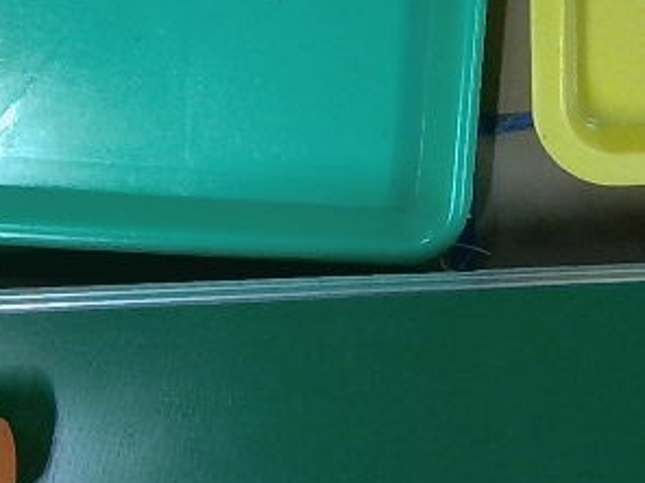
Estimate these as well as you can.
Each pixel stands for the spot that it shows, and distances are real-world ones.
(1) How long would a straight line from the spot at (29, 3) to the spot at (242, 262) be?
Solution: Approximately 5.7 in.
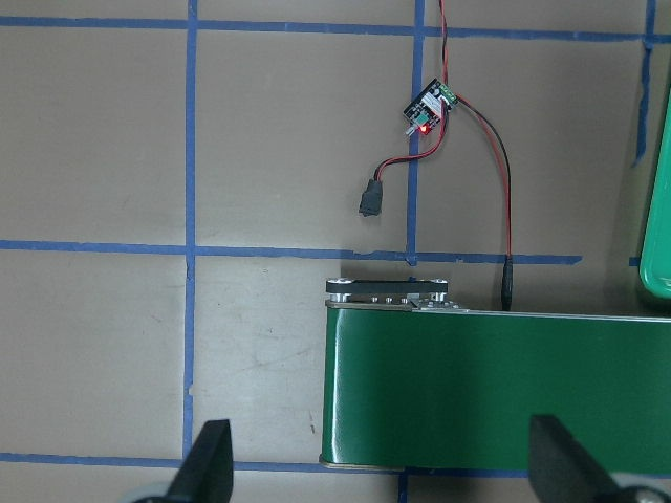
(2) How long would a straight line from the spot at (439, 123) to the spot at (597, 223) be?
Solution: Approximately 8.0 in.
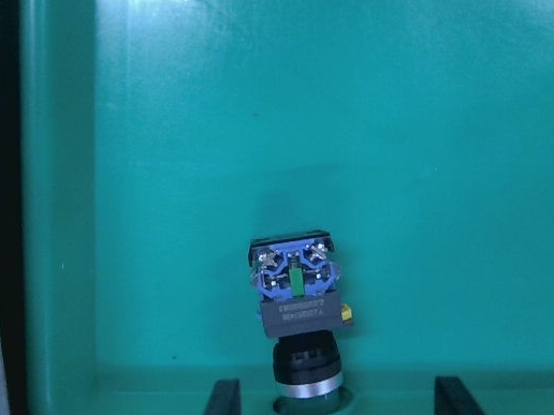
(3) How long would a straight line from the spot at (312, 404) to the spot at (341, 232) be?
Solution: Approximately 3.0 in.
